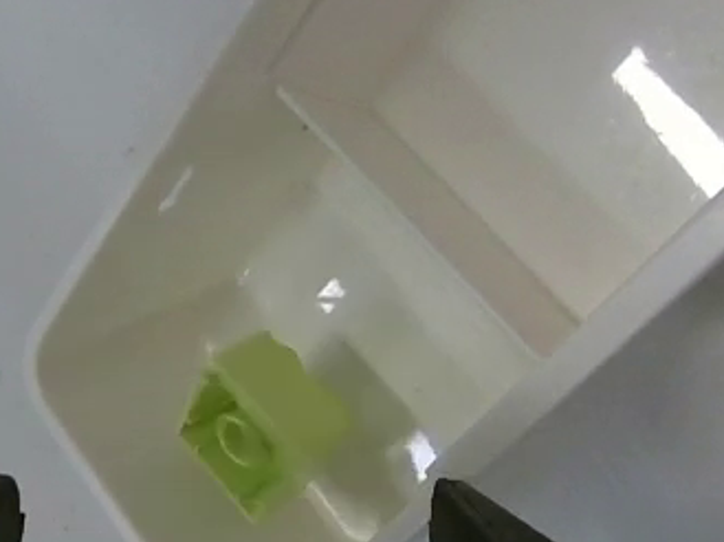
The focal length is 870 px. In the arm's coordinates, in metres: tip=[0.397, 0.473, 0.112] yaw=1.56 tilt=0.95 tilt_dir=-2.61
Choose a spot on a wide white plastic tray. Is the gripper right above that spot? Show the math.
Wide white plastic tray: pixel (516, 93)
Going straight down, the gripper lands at: (430, 435)
Gap right in the picture: about 0.021 m
Gap up in the picture: about 0.080 m
Picture right, in the arm's axes = (cos(yaw), sin(yaw)) = (cos(1.56), sin(1.56)) = (0.011, 1.000)
Picture up, in the arm's axes = (-sin(yaw), cos(yaw)) = (-1.000, 0.011)
Move = gap right * picture right + gap up * picture up = 0.021 * (0.011, 1.000) + 0.080 * (-1.000, 0.011) = (-0.080, 0.022) m
Target = tip + move = (0.397, 0.473) + (-0.080, 0.022) = (0.317, 0.495) m
Length of the move = sqrt((-0.080)^2 + 0.022^2) = 0.083 m
Lined up (within 0.02 m)? 0.083 >= 0.02, so no
